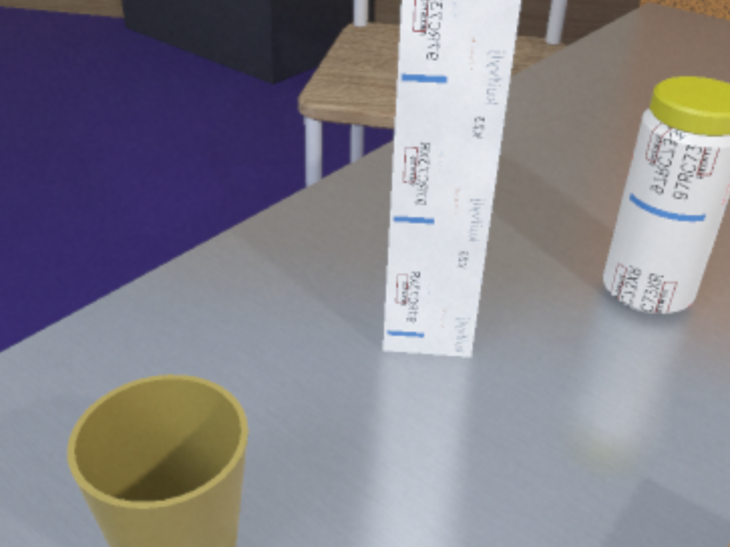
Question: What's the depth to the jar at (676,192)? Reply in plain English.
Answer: Somewhere near 49.5 cm.

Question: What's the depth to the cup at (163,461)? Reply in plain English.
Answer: Somewhere near 38.8 cm.

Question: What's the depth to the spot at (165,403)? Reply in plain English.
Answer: Somewhere near 37.3 cm.

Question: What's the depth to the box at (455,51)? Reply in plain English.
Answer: Somewhere near 39.8 cm.

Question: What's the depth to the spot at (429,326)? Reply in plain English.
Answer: Somewhere near 50.2 cm.

